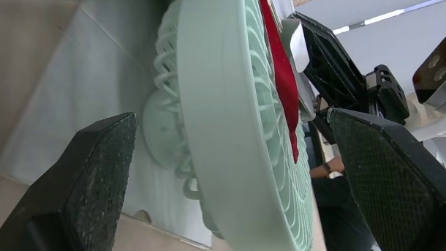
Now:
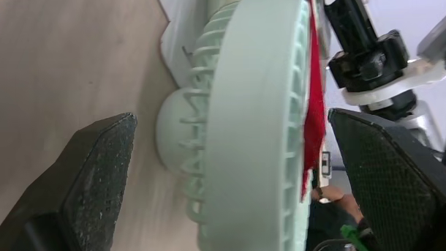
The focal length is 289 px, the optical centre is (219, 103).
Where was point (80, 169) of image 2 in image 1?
on the gripper
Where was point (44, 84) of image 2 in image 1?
out of view
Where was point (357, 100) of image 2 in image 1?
hidden
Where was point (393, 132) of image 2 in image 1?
on the gripper
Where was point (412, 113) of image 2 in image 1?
hidden
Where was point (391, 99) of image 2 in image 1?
hidden
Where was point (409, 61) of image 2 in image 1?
[411, 106]
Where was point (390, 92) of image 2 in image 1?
hidden
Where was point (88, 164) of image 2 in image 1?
on the gripper
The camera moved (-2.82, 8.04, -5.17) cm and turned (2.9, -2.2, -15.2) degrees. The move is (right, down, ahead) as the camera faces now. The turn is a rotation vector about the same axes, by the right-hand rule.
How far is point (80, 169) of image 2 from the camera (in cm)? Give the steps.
Same point in image 1: it moves with the camera, so can't triangulate
Estimated depth ≈ 6.2 cm
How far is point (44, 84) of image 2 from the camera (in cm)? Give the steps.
Same point in image 1: out of view, so can't triangulate
Estimated depth ≈ 8.9 cm
